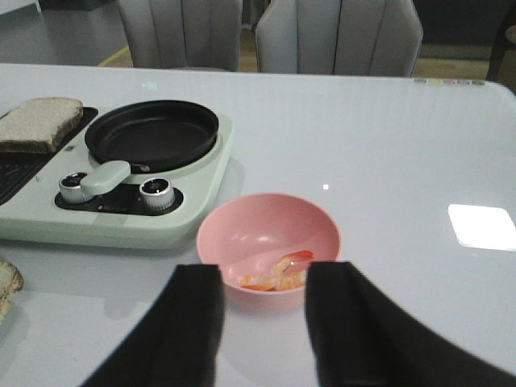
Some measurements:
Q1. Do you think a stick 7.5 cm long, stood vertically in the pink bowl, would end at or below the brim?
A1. nope

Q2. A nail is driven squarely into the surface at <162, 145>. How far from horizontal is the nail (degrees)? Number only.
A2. 89

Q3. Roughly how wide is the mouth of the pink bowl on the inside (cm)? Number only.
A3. 12.2

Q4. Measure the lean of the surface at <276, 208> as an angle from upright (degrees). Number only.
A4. 31

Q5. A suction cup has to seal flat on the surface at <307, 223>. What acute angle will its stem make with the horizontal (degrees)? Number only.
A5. 30

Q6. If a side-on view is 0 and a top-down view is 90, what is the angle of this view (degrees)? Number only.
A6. 37

